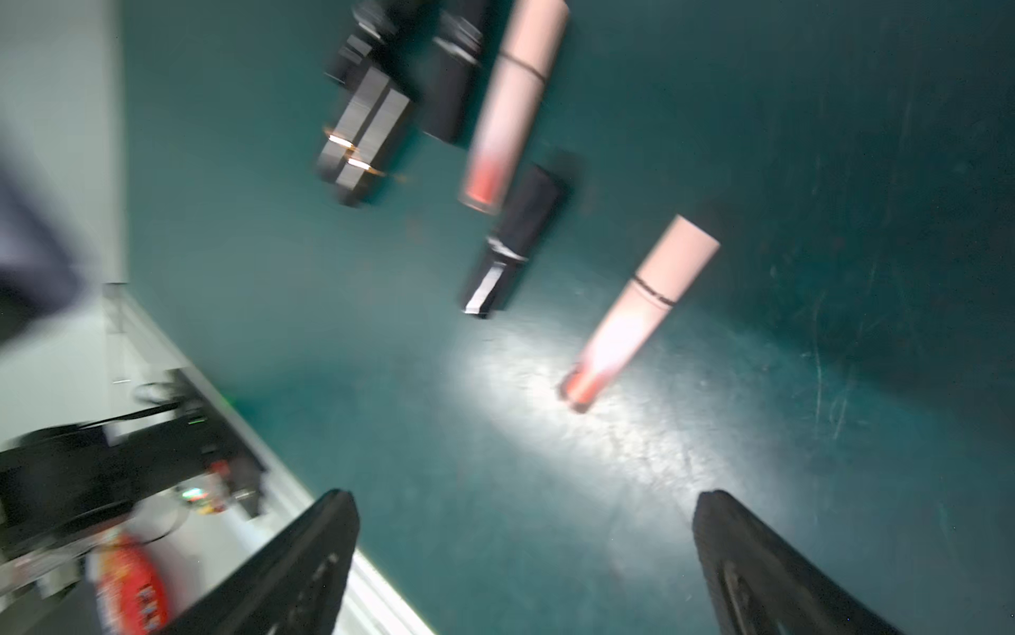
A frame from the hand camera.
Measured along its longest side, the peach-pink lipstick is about 9.6 centimeters.
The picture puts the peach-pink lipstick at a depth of 15.2 centimeters.
